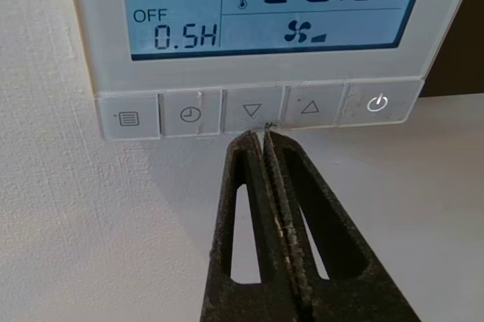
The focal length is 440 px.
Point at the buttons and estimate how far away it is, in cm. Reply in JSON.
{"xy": [190, 115], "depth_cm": 11.0}
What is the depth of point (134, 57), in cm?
9.6
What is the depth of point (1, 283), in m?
0.185
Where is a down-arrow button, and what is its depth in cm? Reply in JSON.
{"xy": [251, 109], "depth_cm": 11.1}
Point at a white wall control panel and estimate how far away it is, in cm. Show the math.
Position in the image: (261, 72)
Edge pixels: (80, 29), (448, 29)
Apparent size = 448 - 80 = 368 px
Actual size: about 8.2 cm
Distance from the camera = focal length * actual size / apparent size = 440 * 8.2 / 368 = 9.8 cm
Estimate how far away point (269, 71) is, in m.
0.103
